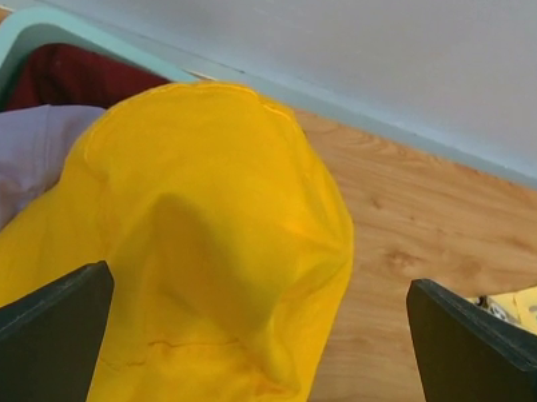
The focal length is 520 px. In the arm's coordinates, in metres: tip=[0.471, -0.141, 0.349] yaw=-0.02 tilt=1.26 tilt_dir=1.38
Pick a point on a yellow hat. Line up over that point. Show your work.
Yellow hat: at (197, 186)
Spot straight below the gripper: (199, 306)
Error right in the picture ≈ -0.016 m
Error up in the picture ≈ 0.032 m
Picture right, in the arm's axes = (cos(yaw), sin(yaw)) = (cos(-0.02), sin(-0.02)) = (1.000, -0.020)
Picture up, in the arm's axes = (-sin(yaw), cos(yaw)) = (0.020, 1.000)
Move = error right × picture right + error up × picture up = -0.016 × (1.000, -0.020) + 0.032 × (0.020, 1.000) = (-0.015, 0.032) m
Goal = tip + move = (0.471, -0.141) + (-0.015, 0.032) = (0.456, -0.109) m
Distance to move = √((-0.015)² + 0.032²) = 0.035 m
Already lined up (within 0.02 m)? 0.035 ≥ 0.02, so no
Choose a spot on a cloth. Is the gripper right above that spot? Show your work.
Cloth: at (60, 75)
Spot straight below the gripper: (199, 306)
Error right in the picture ≈ -0.055 m
Error up in the picture ≈ 0.167 m
Picture right, in the arm's axes = (cos(yaw), sin(yaw)) = (cos(-0.02), sin(-0.02)) = (1.000, -0.020)
Picture up, in the arm's axes = (-sin(yaw), cos(yaw)) = (0.020, 1.000)
Move = error right × picture right + error up × picture up = -0.055 × (1.000, -0.020) + 0.167 × (0.020, 1.000) = (-0.052, 0.168) m
Goal = tip + move = (0.471, -0.141) + (-0.052, 0.168) = (0.419, 0.027) m
Distance to move = √((-0.052)² + 0.168²) = 0.176 m
Lined up (within 0.02 m)? 0.176 ≥ 0.02, so no
